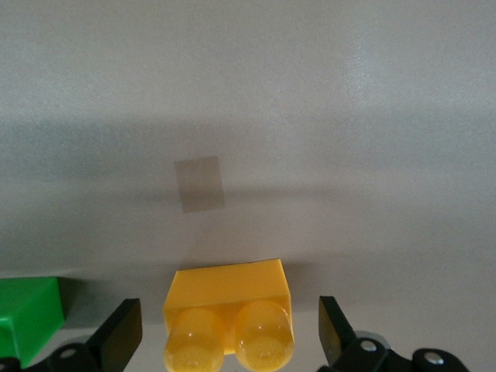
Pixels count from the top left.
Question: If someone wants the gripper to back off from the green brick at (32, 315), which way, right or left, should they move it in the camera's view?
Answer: right

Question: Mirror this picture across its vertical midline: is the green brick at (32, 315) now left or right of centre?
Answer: right

